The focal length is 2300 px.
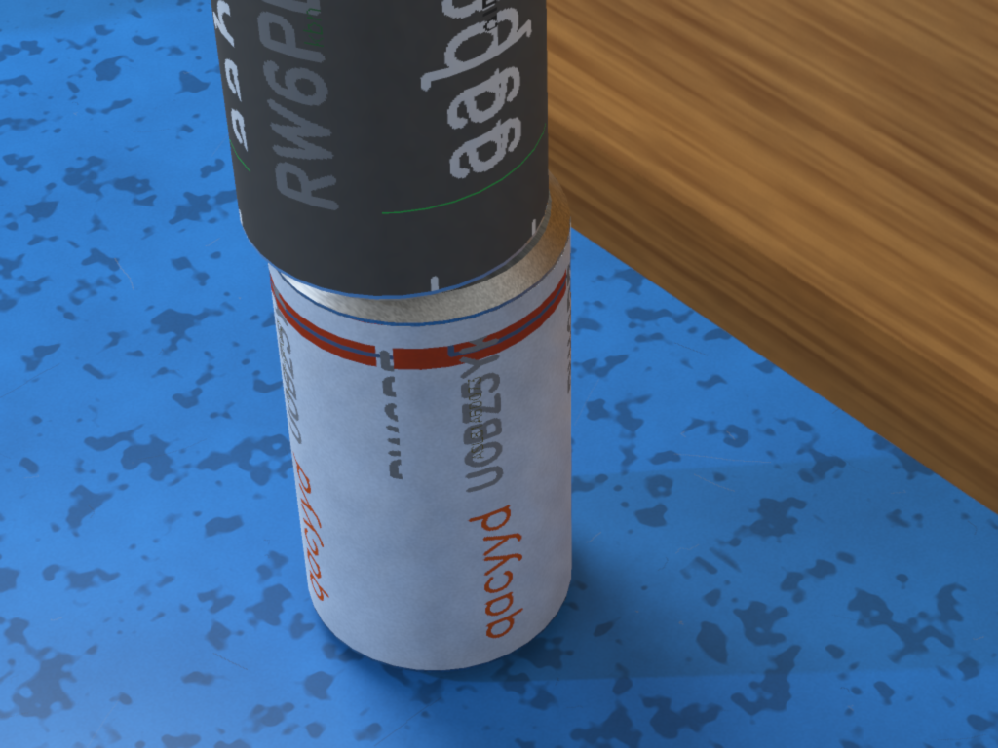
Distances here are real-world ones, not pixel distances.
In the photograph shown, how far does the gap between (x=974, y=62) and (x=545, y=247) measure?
0.169 metres

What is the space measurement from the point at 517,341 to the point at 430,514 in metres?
0.050

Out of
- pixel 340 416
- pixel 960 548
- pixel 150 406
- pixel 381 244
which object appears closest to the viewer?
pixel 381 244

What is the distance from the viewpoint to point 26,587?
580mm

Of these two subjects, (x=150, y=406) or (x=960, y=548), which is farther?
(x=150, y=406)

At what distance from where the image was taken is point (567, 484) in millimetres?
543

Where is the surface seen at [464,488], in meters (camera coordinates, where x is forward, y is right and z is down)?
(0.509, -0.008, 0.025)

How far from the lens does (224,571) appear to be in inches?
22.94

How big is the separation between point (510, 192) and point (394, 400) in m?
0.056

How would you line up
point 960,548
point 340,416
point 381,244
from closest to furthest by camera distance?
point 381,244 → point 340,416 → point 960,548

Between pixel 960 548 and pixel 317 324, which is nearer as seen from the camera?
pixel 317 324

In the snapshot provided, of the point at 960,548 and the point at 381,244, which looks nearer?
the point at 381,244

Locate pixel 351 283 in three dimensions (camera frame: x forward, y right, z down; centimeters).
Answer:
(46.5, -3.0, -1.8)

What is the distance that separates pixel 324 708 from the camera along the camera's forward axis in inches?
21.67

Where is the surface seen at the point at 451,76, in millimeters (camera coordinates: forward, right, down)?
(432, -9, -56)

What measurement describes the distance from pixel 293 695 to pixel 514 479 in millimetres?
84

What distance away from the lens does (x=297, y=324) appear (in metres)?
0.490

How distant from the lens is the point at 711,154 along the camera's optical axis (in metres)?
0.703

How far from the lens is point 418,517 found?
1.688 feet

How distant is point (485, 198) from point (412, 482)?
0.078m

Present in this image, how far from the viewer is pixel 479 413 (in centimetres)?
49.5

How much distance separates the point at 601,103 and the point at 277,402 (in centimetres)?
17.1

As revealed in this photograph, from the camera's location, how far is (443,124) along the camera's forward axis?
0.439 meters
